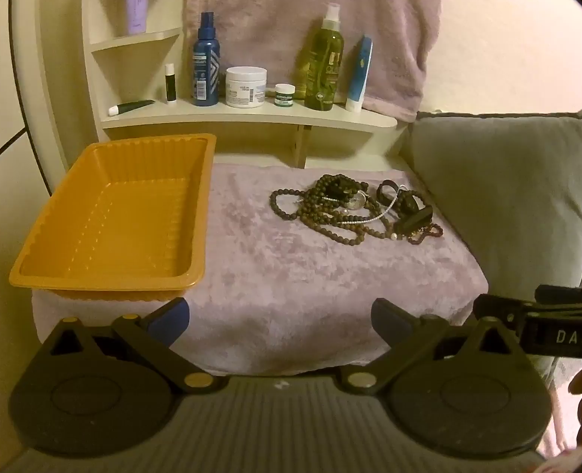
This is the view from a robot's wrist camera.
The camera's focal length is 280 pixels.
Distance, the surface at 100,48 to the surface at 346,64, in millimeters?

393 millimeters

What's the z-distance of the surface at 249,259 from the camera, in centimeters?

30.8 centimeters

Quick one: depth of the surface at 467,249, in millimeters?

368 millimeters

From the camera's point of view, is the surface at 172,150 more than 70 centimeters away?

no

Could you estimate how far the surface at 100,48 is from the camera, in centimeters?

25.2 centimeters

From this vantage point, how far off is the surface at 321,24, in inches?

13.6 inches

